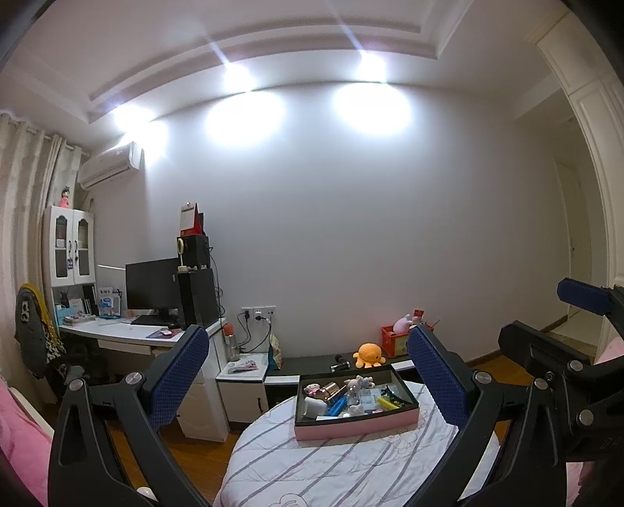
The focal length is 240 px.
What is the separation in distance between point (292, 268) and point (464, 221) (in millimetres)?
1409

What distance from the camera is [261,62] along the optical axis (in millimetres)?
1320

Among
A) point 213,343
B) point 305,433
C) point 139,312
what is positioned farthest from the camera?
point 139,312

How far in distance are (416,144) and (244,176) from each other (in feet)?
4.48

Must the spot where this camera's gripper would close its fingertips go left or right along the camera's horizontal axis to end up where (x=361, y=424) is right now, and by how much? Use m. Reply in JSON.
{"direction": "right", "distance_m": 0.118}

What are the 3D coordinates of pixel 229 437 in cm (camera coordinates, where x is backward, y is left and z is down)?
(-115.5, 48.4, 115.4)

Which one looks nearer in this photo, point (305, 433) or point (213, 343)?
point (305, 433)

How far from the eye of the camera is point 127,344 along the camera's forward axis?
107.9 cm

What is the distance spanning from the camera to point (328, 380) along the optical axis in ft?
2.08

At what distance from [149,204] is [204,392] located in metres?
1.50

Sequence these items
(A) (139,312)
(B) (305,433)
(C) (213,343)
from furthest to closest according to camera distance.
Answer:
1. (A) (139,312)
2. (C) (213,343)
3. (B) (305,433)

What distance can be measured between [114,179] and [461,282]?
10.474 ft

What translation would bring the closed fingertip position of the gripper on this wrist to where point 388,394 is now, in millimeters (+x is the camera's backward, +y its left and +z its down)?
(-350, -197, 292)

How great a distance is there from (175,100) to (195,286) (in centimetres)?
159.8

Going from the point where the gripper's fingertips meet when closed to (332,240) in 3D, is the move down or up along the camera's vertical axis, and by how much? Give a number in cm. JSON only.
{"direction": "up", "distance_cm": 14.2}

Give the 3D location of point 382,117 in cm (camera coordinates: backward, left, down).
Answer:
(-162.6, -61.6, -111.2)

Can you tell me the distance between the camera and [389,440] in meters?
0.37

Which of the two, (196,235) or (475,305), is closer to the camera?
(196,235)

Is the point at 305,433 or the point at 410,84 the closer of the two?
the point at 305,433

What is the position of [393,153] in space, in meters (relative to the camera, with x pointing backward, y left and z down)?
(-1.623, -0.668, -0.788)

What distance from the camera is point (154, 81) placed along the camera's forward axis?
123.3 centimetres

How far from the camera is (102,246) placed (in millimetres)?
1668

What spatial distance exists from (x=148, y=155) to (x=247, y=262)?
137.7cm

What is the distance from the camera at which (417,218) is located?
1615 millimetres

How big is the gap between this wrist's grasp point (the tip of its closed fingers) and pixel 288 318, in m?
1.54

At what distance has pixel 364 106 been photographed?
1.63 m

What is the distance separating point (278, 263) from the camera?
63.76 inches
